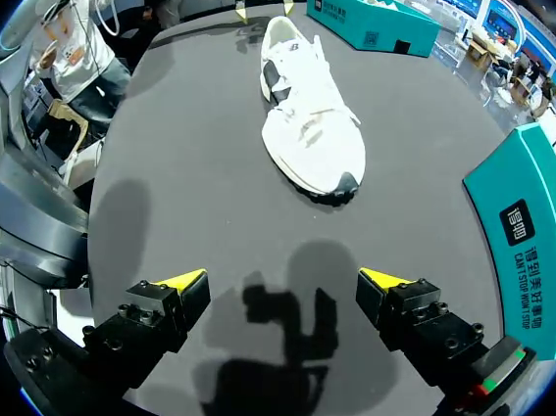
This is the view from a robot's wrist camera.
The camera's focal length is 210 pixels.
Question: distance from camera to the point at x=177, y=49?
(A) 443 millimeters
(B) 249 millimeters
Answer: A

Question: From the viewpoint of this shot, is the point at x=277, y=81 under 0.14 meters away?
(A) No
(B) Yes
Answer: A

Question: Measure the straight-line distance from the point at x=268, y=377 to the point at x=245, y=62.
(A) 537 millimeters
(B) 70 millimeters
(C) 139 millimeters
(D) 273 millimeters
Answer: A

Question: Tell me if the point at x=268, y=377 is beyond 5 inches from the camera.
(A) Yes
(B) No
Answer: A

